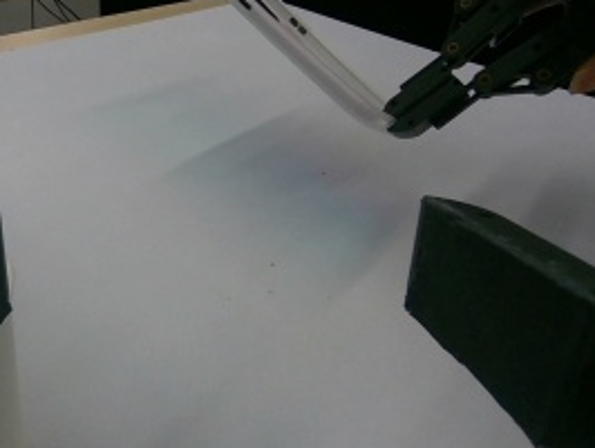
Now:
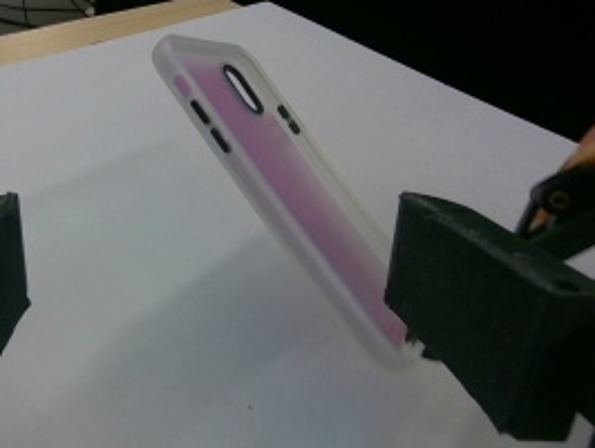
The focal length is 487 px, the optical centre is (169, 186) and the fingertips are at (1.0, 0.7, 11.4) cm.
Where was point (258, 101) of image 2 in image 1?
[275, 16]
